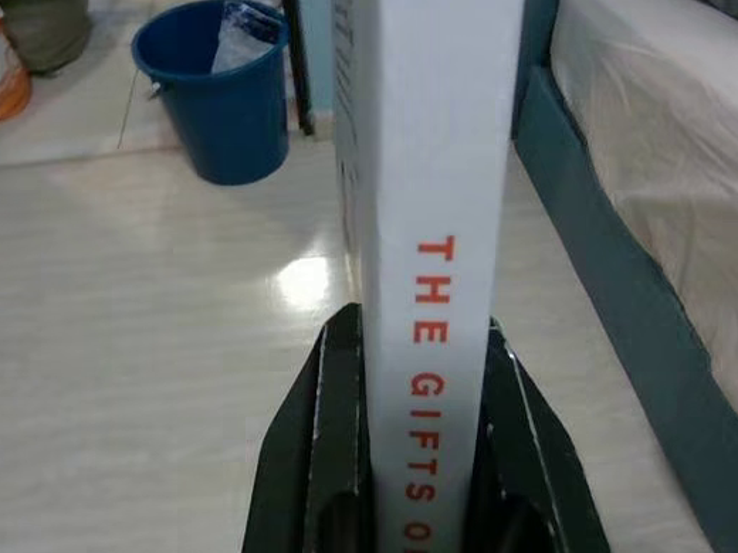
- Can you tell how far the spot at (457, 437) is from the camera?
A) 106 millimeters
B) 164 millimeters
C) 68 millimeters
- C
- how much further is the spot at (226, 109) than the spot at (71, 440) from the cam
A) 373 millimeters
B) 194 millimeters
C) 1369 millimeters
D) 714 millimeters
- B
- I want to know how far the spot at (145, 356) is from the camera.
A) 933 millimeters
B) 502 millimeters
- A
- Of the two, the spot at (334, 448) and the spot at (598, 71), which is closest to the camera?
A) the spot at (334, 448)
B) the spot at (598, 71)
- A
